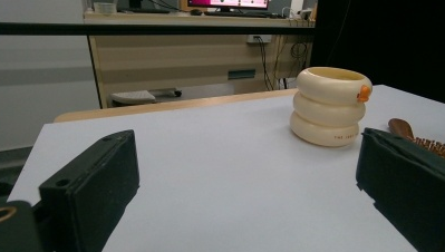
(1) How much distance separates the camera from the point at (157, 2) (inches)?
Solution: Roughly 68.4 in.
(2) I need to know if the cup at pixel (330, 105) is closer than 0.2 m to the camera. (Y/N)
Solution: N.
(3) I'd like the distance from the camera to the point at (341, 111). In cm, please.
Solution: Roughly 32.6 cm.
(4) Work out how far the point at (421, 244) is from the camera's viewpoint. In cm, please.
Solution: Roughly 6.9 cm.
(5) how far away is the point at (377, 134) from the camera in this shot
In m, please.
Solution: Roughly 0.084 m.
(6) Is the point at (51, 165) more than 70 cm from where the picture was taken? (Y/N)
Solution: N.
